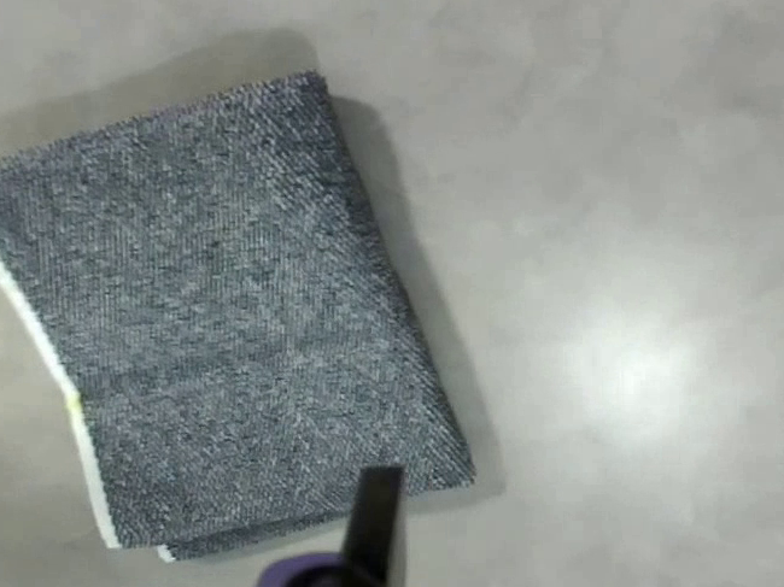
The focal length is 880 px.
Relative to the camera, the towel sits at a depth of 18.9 inches.
The estimated width of the towel is 8.0 inches.
